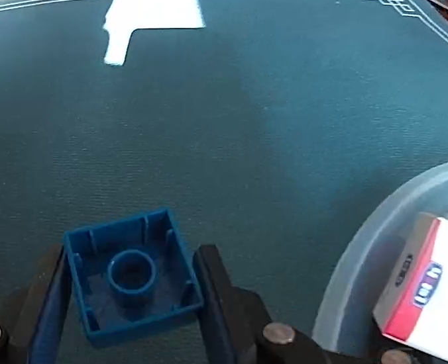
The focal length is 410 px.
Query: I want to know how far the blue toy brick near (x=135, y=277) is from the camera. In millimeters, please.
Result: 106 millimeters
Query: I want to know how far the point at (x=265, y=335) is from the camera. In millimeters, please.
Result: 80 millimeters
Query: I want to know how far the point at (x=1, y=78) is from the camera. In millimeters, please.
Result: 305 millimeters
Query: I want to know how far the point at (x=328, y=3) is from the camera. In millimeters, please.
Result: 413 millimeters
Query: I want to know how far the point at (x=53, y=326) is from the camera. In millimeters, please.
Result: 86 millimeters
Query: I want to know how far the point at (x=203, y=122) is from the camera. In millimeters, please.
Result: 265 millimeters
